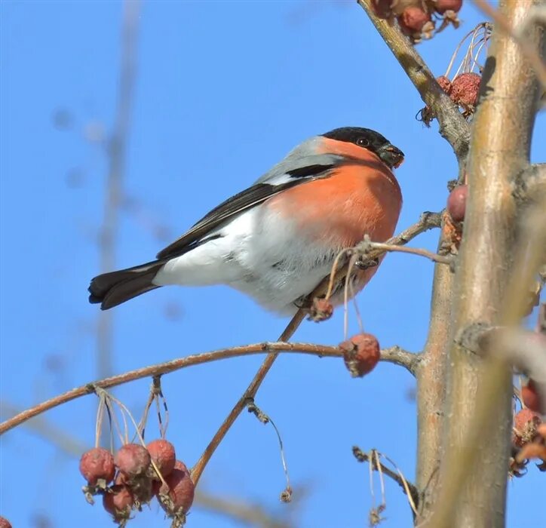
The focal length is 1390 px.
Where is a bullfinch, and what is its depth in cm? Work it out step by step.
Location: (281, 226)
Edge pixels: (102, 308), (401, 161)
Size in pixels = sqrt((401 - 102)^2 + (308 - 161)^2) = 333 px
Real size: about 18.0 cm
Distance = focal length * real size / size in pixels = 1390 * 18.0 / 333 = 75.1 cm
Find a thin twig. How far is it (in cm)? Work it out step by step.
Location: (291, 329)
Edge pixels: (191, 476), (427, 211)
Size in pixels = sqrt((427 - 191)^2 + (476 - 211)^2) = 355 px
Real size: about 14.7 cm
Distance = focal length * real size / size in pixels = 1390 * 14.7 / 355 = 57.6 cm
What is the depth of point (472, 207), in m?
0.482
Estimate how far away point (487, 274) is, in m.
0.472
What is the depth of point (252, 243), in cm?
74.1
